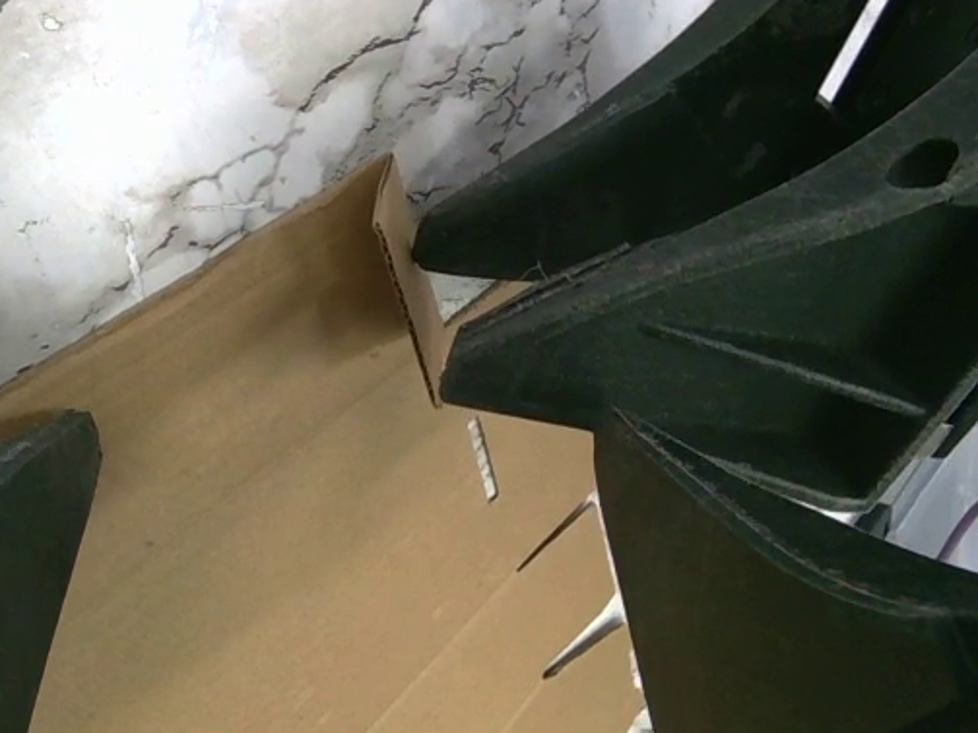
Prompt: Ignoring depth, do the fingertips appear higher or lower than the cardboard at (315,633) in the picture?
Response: Higher

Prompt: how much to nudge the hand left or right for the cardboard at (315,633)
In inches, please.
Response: Left by 0.4 inches

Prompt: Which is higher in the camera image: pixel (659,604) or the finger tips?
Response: The finger tips

